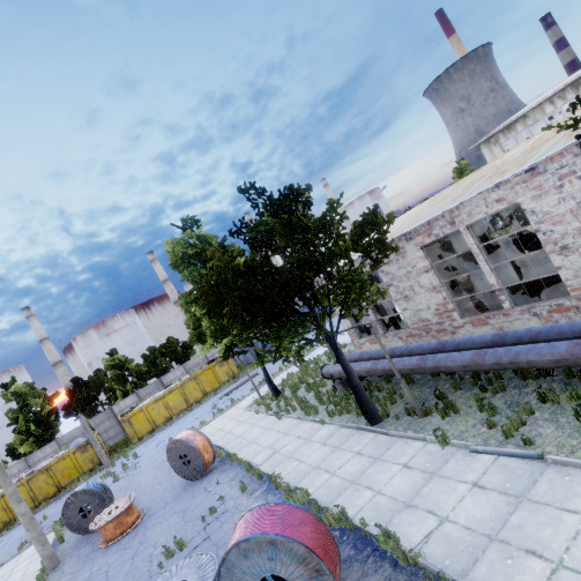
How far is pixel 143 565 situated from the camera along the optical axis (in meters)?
11.0

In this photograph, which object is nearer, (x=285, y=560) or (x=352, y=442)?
(x=285, y=560)

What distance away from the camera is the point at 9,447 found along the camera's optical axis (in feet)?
119

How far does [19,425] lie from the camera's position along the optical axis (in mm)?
34378

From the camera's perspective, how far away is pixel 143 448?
2775 centimetres

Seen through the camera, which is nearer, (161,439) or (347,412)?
(347,412)

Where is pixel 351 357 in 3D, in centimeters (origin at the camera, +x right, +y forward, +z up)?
(271, 1697, -311)

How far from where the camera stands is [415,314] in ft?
52.6

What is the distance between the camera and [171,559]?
34.4ft

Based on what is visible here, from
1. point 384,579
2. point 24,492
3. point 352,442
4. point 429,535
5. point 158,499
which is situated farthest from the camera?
point 24,492

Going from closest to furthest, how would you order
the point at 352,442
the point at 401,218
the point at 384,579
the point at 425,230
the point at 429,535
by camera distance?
the point at 384,579 → the point at 429,535 → the point at 352,442 → the point at 425,230 → the point at 401,218

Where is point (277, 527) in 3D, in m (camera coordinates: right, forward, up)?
(-0.23, 6.10, -4.04)

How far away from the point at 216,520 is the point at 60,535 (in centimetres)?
1211

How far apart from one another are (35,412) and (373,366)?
3697 centimetres

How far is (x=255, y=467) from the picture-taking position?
13505 millimetres

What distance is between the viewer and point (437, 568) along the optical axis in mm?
6108

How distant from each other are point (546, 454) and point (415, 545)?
3196 millimetres

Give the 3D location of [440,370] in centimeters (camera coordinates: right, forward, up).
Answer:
(449, 1152, -246)

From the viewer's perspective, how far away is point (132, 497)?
49.2 ft

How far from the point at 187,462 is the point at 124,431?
2651 centimetres

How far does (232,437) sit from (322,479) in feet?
31.0

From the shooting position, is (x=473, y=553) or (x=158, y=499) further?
(x=158, y=499)

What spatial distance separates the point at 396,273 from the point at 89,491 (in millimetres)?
16968
